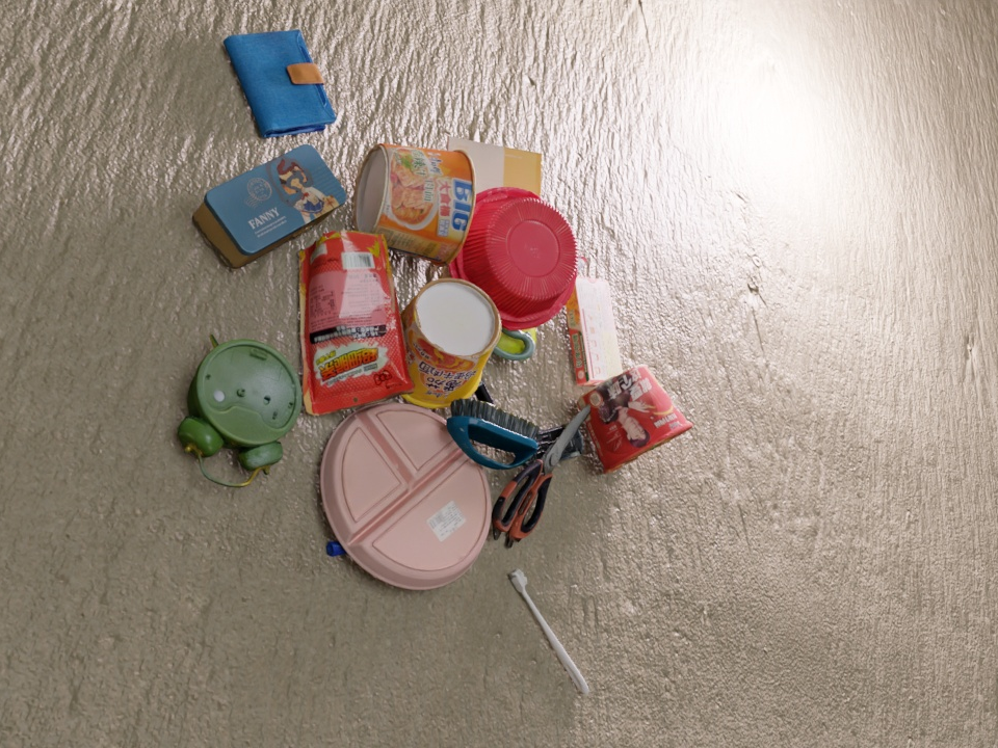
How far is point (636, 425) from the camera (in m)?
1.249
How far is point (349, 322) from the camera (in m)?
1.071
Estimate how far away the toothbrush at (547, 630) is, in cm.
118.6
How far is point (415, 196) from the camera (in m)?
1.129
